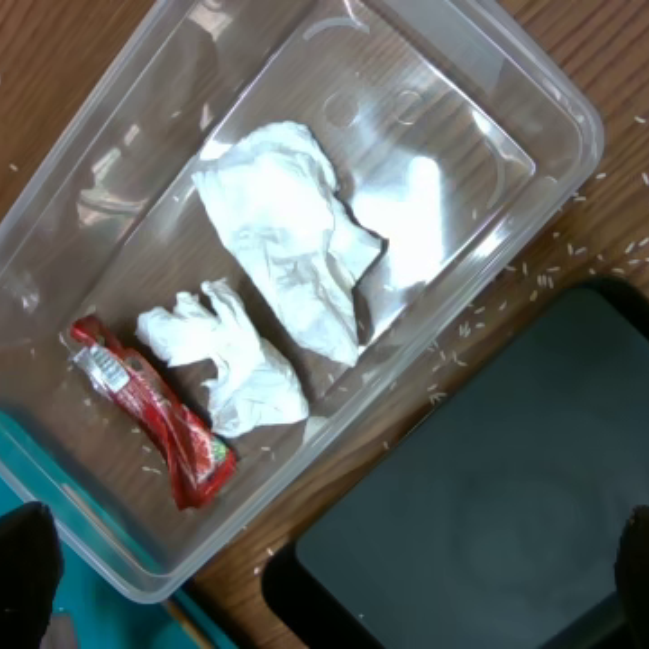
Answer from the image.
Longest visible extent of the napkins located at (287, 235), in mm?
123 millimeters

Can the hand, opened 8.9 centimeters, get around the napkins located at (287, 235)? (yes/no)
Yes

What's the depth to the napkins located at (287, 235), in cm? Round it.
33 centimeters

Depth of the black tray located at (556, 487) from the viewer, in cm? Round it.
34 centimeters

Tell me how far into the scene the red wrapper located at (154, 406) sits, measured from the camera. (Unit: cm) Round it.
37 centimeters

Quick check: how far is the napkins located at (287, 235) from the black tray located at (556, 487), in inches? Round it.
8 inches

